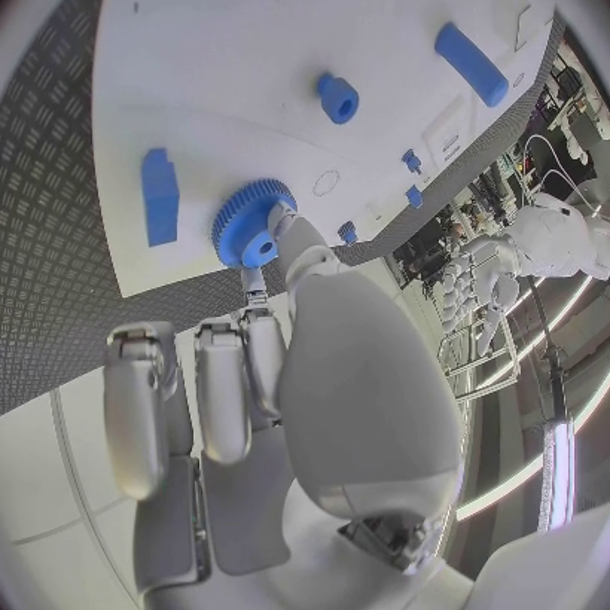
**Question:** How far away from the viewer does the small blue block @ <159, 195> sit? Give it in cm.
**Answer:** I'd say 5.1 cm.

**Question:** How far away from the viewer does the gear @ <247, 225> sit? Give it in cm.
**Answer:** I'd say 11.4 cm.

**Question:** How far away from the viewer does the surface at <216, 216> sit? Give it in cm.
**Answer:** I'd say 11.1 cm.

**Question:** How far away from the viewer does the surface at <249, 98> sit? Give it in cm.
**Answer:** I'd say 6.3 cm.

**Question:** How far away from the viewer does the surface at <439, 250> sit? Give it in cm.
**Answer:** I'd say 164.8 cm.

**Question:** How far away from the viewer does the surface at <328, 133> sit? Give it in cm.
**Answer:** I'd say 10.0 cm.

